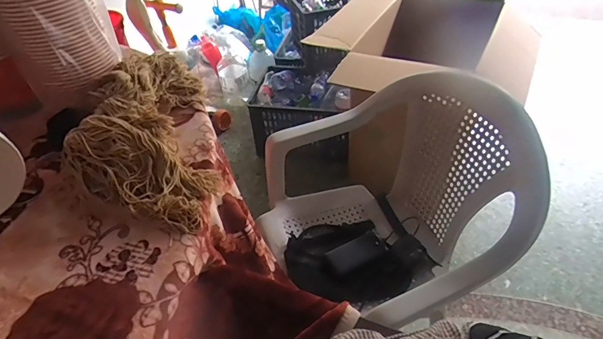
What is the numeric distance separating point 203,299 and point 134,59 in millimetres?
513

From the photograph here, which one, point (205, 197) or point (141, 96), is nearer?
point (205, 197)

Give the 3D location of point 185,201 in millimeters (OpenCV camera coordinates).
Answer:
(-176, 48, 586)

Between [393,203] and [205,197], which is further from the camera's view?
[393,203]

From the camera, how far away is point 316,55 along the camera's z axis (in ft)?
5.584

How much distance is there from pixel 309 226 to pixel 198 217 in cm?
47.9

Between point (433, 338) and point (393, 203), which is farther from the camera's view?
point (393, 203)

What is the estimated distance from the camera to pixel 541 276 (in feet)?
4.187

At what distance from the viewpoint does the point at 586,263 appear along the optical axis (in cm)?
130.0

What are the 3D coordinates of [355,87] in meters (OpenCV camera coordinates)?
(0.157, -0.240, 1.126)

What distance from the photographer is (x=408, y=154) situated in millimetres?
993

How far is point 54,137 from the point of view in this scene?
2.444 ft

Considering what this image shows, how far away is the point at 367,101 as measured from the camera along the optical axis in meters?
0.999

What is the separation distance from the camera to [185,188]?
0.605m

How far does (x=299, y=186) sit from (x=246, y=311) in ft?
3.837

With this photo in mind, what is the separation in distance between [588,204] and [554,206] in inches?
5.61

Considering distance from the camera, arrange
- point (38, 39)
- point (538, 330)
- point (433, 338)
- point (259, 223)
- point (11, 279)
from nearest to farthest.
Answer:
point (433, 338), point (11, 279), point (38, 39), point (259, 223), point (538, 330)

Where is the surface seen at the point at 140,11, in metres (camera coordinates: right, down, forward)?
(-0.602, -0.591, 1.448)

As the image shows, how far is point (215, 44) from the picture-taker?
2130 mm

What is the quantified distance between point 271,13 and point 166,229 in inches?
77.69

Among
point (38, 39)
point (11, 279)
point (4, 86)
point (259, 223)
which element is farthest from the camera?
point (259, 223)

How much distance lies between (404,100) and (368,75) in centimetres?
26.3

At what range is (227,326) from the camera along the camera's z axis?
58.2cm
